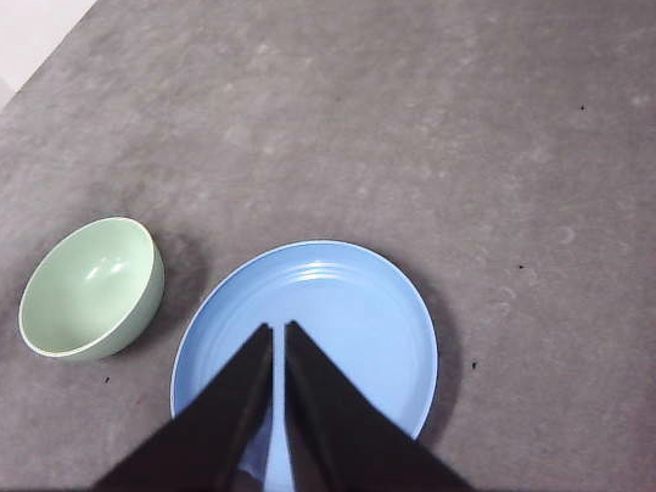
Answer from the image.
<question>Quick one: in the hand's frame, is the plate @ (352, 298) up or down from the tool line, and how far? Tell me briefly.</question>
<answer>Move the gripper 0.149 metres down.</answer>
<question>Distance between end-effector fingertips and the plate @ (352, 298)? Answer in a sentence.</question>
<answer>The gap between the jaw tips and the plate @ (352, 298) is about 0.314 metres.</answer>
